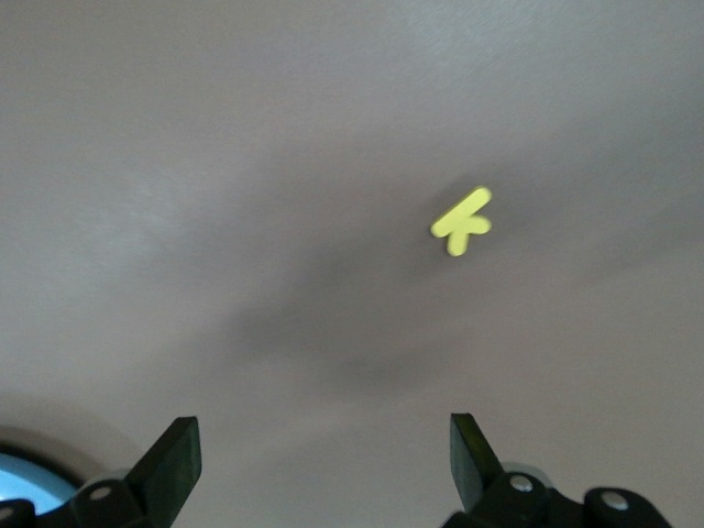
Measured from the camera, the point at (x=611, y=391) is 25 centimeters away.
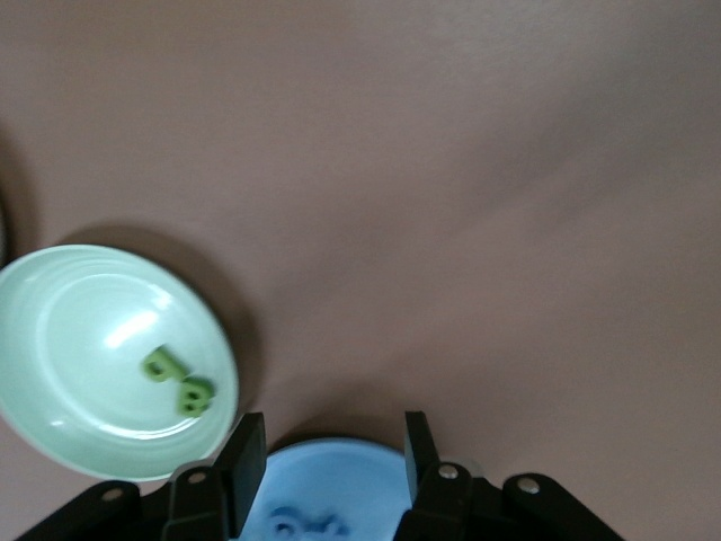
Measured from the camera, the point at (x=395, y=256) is 31 centimeters away.
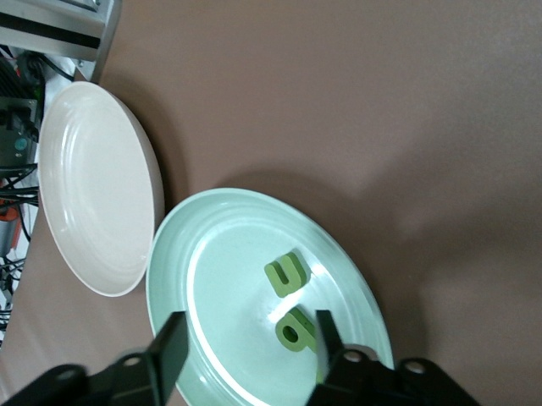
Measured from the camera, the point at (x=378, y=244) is 19 centimeters away.
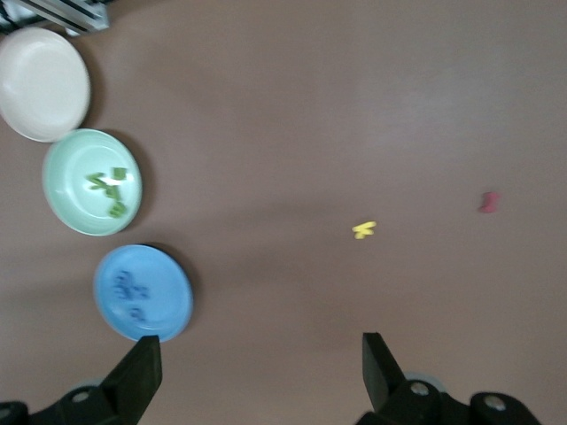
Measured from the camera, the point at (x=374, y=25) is 53 centimeters away.
